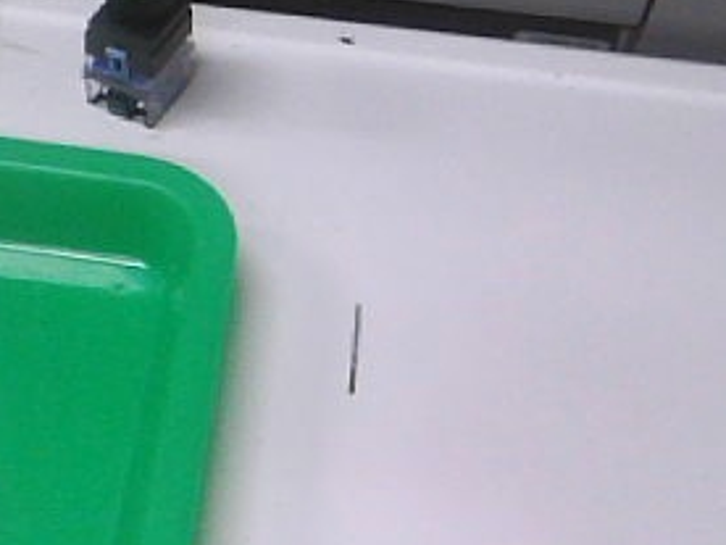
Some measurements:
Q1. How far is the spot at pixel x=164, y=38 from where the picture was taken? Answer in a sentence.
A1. The z-distance from the camera to the spot at pixel x=164, y=38 is 47.3 cm.

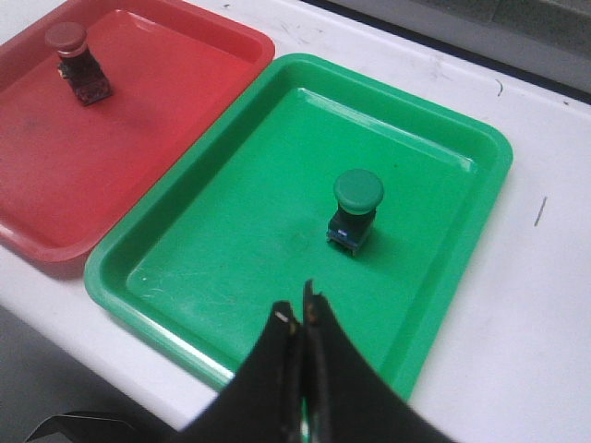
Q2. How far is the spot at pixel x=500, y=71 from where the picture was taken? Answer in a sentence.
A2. The z-distance from the camera to the spot at pixel x=500, y=71 is 53.8 cm.

